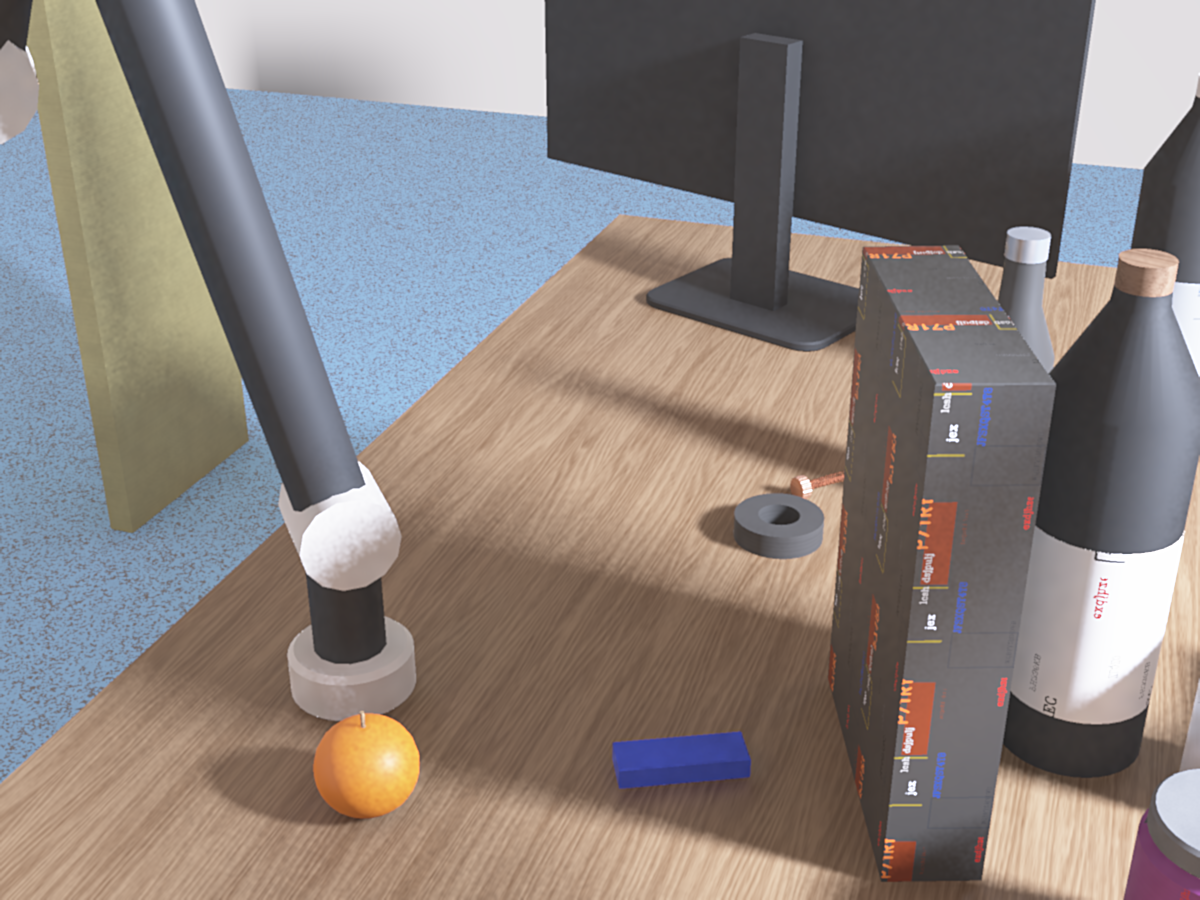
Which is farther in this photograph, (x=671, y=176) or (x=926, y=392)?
(x=671, y=176)

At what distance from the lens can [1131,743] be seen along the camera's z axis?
2.919ft

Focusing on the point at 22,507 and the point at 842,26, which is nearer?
the point at 842,26

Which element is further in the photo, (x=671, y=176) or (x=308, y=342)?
(x=671, y=176)

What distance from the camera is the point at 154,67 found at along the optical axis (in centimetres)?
74.3

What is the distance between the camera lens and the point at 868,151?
142.4 cm

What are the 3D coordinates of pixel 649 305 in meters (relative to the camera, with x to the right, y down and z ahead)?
(0.052, -0.152, 1.570)

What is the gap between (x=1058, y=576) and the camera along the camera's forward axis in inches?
33.14

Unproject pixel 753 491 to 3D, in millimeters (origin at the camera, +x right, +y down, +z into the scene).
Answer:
(124, 34, 1209)

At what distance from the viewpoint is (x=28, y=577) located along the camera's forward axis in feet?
9.196

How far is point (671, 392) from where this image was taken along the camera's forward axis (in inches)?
54.33

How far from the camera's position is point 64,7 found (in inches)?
99.49

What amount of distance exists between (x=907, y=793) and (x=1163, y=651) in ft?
1.034

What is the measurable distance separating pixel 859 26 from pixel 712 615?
0.631 meters

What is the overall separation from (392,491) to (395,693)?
0.296 m

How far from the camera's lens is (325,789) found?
839 mm

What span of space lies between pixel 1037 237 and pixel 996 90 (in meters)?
0.308
